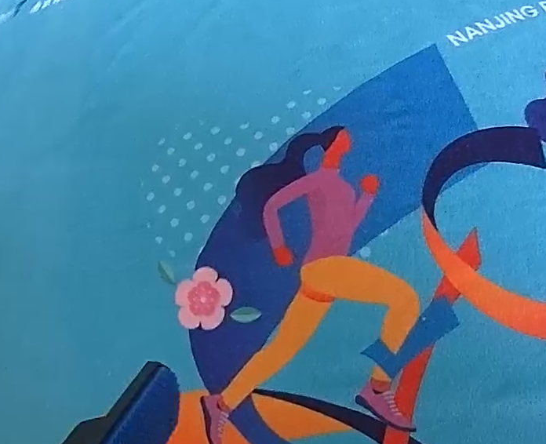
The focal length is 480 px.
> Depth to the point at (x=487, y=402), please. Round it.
roughly 7 in
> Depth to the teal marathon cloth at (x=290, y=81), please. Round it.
roughly 11 in
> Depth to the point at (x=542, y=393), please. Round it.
roughly 7 in
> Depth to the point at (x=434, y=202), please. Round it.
roughly 9 in
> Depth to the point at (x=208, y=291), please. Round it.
roughly 10 in
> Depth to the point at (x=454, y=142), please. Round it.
roughly 9 in
